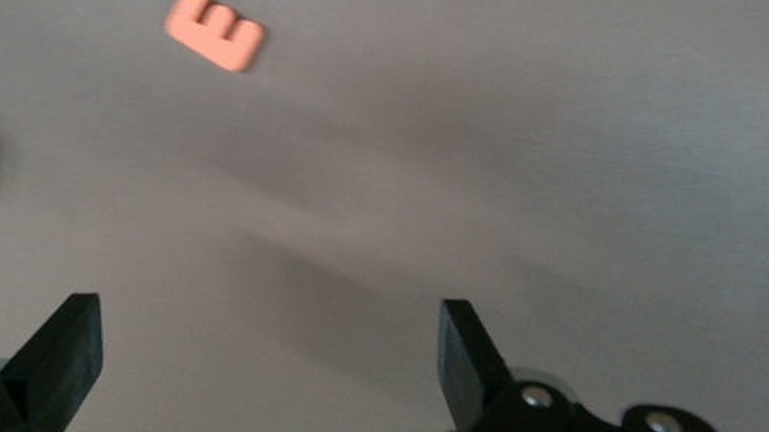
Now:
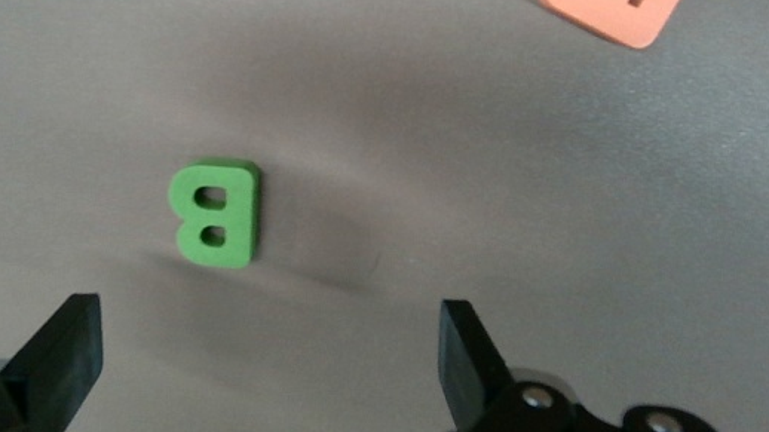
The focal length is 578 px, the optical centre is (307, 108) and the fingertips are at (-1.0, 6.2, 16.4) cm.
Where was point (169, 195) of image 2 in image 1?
out of view
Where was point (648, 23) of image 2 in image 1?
[237, 52]
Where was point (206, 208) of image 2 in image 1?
out of view
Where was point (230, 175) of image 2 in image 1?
out of view
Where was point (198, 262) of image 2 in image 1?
out of view
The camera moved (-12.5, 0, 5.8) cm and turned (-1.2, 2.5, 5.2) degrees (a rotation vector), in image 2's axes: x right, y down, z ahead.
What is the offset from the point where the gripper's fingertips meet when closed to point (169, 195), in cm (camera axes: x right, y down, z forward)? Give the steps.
In image 1: out of view, so can't triangulate
Depth ≈ 16.8 cm
Right of the camera = (x − centre x) × depth ÷ focal length = (169 − 307) × 16.8 ÷ 578 = -4.0 cm
Down from the camera = (y − centre y) × depth ÷ focal length = (195 − 108) × 16.8 ÷ 578 = 2.5 cm
From the fingertips = (right, down, depth) − fingertips = (-4.0, 2.5, 16.8) − (-1.0, 6.2, 16.4) = (-3.0, -3.7, 0.4) cm
Would the fingertips close on that exact spot? no
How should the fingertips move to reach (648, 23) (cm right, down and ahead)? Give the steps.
In image 1: (237, 52)
Lens distortion: small
With the camera's turn undone = (237, 52) rotated by (1.2, -2.5, -5.2) degrees = (206, 47)
Shift in x = 206 − 648 = -442 px
Pixels from centre = 206 − 307 = -101 px
Depth = (focal length × move right − pixels from centre × move ahead) ÷ shift = (578 × (-12.5) − (-101) × 5.8) ÷ (-442) = (-7225 − (-585.8)) ÷ (-442) = -6639.2 ÷ (-442) = 15.0 cm
Right of the camera = (x − centre x) × depth ÷ focal length = (648 − 307) × 15.0 ÷ 578 = 8.8 cm
Down from the camera = (y − centre y) × depth ÷ focal length = (23 − 108) × 15.0 ÷ 578 = -2.2 cm
From the fingertips = (right, down, depth) − fingertips = (8.8, -2.2, 15.0) − (-1.0, 6.2, 16.4) = (9.8, -8.4, -1.4) cm
Would the fingertips close on that exact spot? no
